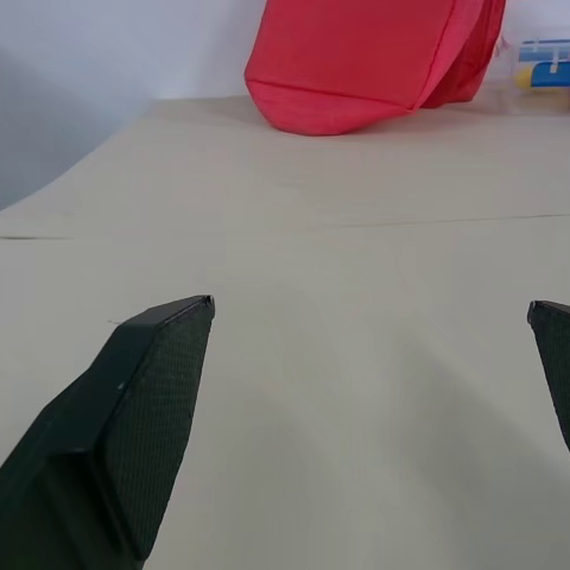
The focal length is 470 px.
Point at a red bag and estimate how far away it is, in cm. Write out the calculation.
Pixel: (320, 80)
Endpoints: (247, 67), (486, 67)
Size in pixels = 486 - 247 = 239 px
Real size ≈ 25.4 cm
Distance from the camera = focal length × real size / size in pixels = 470 × 25.4 / 239 = 49.9 cm
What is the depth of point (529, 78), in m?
0.504
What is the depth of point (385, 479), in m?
0.129
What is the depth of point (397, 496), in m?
0.124
